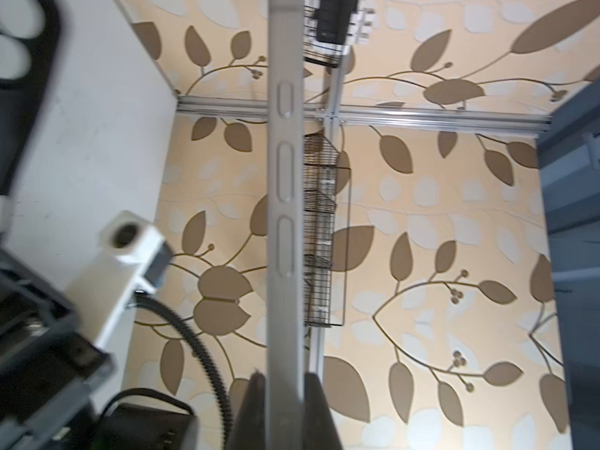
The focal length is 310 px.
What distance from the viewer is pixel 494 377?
2.272ft

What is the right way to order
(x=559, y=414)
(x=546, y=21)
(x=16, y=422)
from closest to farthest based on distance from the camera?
(x=16, y=422), (x=546, y=21), (x=559, y=414)

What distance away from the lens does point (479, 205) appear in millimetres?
778

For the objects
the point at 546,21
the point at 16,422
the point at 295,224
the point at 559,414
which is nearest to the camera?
the point at 295,224

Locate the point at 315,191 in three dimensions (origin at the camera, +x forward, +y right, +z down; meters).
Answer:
(0.740, 0.035, -0.075)

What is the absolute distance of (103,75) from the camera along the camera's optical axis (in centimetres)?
50.2

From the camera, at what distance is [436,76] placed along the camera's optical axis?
0.688 m

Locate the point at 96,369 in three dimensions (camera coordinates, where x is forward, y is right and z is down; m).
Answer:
(0.169, -0.114, 0.075)

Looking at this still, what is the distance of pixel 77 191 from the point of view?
468 millimetres

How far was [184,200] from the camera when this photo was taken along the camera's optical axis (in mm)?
796

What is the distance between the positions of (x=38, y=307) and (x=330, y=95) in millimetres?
693

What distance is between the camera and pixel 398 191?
787 mm

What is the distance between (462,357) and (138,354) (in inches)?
28.94

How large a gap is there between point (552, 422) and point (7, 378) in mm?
900

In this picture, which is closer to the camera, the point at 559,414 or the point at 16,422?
the point at 16,422

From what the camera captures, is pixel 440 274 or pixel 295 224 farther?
pixel 440 274

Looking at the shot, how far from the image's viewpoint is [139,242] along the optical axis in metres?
0.213

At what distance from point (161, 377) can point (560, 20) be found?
1.020 m

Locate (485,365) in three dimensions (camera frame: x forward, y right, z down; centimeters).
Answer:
(69.8, 40.0, 28.2)

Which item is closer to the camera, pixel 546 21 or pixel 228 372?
pixel 546 21

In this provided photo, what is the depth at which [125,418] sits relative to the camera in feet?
0.695

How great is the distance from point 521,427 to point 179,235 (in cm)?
85.3

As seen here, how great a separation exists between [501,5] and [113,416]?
2.392ft
